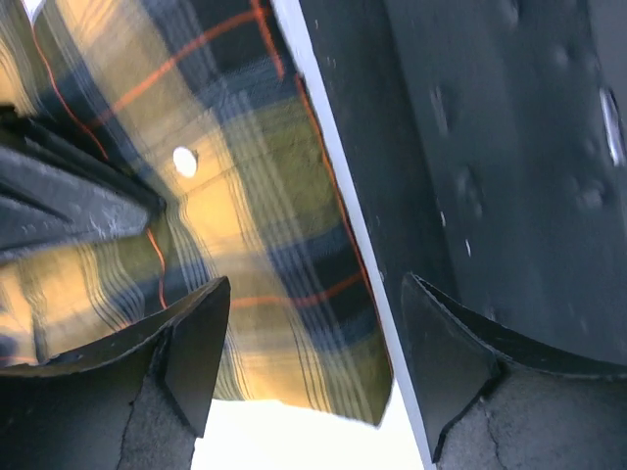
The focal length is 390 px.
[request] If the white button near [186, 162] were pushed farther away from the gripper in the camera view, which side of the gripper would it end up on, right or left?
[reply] left
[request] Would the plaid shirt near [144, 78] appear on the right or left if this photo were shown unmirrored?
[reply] left
